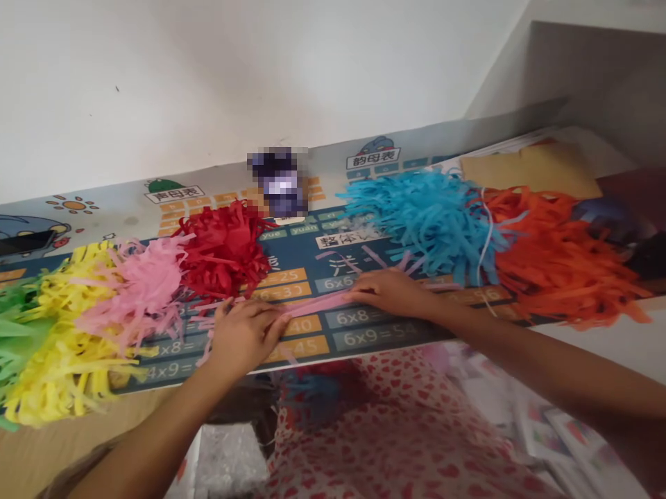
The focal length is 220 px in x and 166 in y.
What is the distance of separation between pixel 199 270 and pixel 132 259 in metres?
0.163

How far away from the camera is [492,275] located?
39.7cm

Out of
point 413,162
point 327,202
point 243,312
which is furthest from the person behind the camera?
point 413,162

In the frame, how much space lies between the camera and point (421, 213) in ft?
1.382

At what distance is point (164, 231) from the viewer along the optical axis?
0.462 metres

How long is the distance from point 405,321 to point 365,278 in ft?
0.345

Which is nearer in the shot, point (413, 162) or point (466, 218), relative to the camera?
point (466, 218)

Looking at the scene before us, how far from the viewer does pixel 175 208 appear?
50.7 cm

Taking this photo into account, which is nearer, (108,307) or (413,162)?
(108,307)

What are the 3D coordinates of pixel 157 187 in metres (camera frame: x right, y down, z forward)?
(-0.401, -0.190, 0.443)

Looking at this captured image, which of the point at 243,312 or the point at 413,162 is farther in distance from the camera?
the point at 413,162

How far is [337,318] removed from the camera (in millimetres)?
354

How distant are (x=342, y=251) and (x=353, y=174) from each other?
29.3 centimetres

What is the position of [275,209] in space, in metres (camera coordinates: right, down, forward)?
(-0.120, -0.110, 0.438)

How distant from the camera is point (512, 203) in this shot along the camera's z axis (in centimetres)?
43.3

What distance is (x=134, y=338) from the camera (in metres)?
0.311

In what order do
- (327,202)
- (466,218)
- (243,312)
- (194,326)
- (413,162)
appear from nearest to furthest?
(243,312), (194,326), (466,218), (327,202), (413,162)

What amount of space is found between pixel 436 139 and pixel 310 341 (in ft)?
1.995

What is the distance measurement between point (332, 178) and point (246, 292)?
41.1 cm

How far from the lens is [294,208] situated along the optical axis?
45.6 centimetres

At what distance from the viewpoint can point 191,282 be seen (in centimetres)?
35.8

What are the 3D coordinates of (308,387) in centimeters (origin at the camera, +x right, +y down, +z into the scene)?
(-4.9, 34.7, 41.1)

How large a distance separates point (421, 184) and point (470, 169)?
0.513ft
